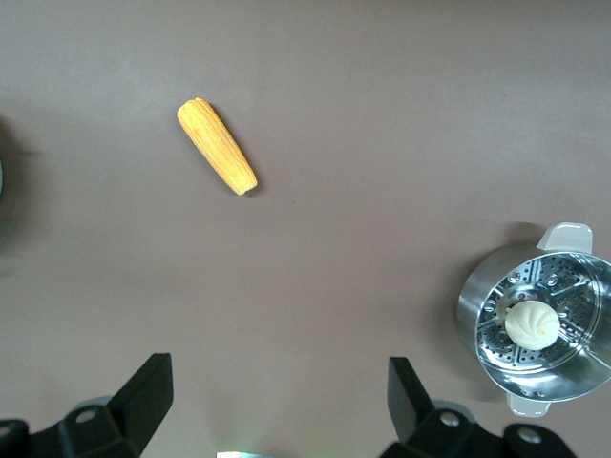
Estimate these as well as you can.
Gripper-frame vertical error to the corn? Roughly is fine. Moving 6 inches up aligns it.
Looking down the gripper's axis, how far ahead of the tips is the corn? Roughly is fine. 15 inches.
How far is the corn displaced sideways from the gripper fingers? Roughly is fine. 5 inches left, roughly.
